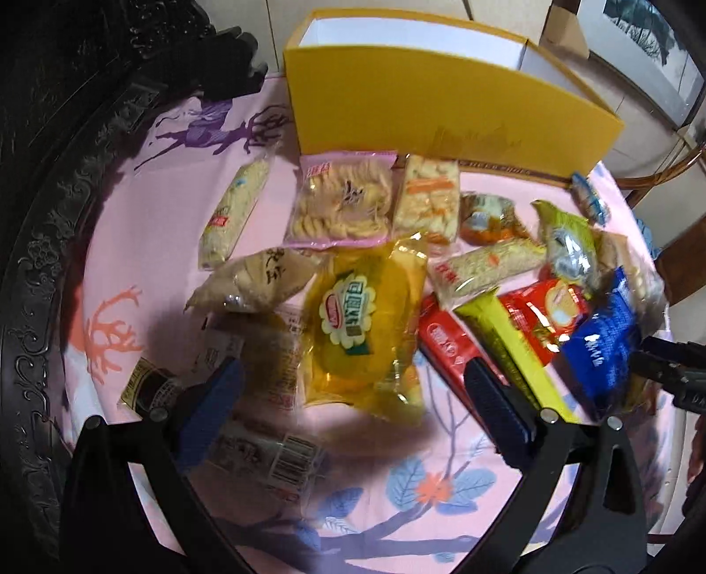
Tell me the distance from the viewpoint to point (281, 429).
15 cm
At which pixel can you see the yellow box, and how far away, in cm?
(423, 106), 17 cm
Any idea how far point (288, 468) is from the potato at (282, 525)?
not visible
